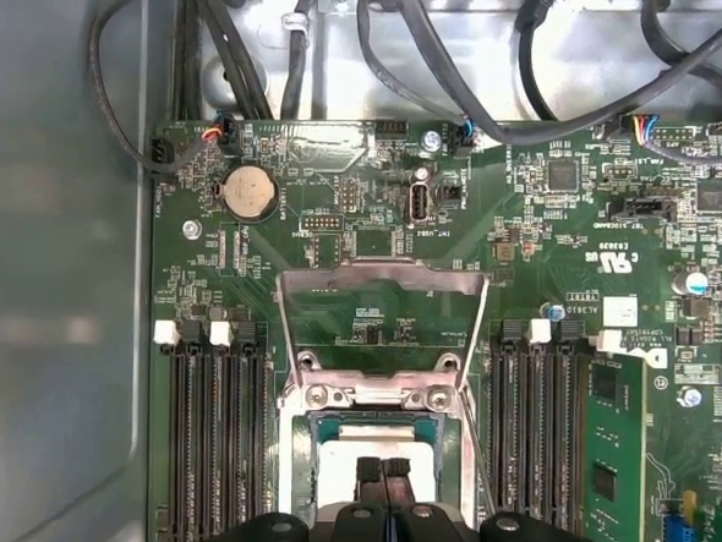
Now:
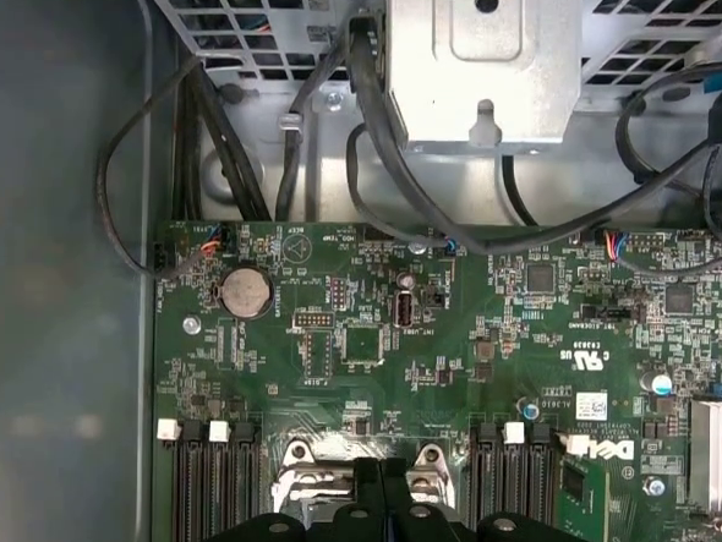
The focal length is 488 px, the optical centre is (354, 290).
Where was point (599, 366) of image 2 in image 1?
[627, 268]
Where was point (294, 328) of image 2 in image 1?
[300, 231]
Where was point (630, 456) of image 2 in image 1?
[663, 365]
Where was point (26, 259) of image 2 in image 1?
[8, 95]
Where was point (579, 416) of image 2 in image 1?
[607, 322]
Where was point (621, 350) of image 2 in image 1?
[650, 251]
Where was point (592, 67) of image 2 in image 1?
out of view
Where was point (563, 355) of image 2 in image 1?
[588, 257]
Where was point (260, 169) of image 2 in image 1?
[263, 74]
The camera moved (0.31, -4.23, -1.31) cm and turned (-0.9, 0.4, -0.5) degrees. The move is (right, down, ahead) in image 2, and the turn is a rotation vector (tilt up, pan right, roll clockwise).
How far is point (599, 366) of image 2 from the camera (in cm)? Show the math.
Match in image 1: (627, 268)
Lens distortion: small
Corrected for the turn = (627, 268) rotated by (0.9, -0.4, 0.5) degrees = (623, 263)
Parallax in y = 263 − 366 = -103 px
Pixels from centre = 263 − 290 = -27 px
Depth = (focal length × move down − pixels from centre × move ahead) ÷ parallax = (488 × (-4.23) − (-27) × (-1.31)) ÷ (-103) = (-2064.24 − 35.37) ÷ (-103) = -2099.61 ÷ (-103) = 20.4 cm
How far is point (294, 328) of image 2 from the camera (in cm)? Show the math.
Match in image 1: (300, 231)
Lens distortion: small
Corrected for the turn = (300, 231) rotated by (0.9, -0.4, 0.5) degrees = (297, 223)
Parallax in y = 223 − 328 = -105 px
Pixels from centre = 223 − 290 = -67 px
Depth = (focal length × move down − pixels from centre × move ahead) ÷ parallax = (488 × (-4.23) − (-67) × (-1.31)) ÷ (-105) = (-2064.24 − 87.77) ÷ (-105) = -2152.01 ÷ (-105) = 20.5 cm
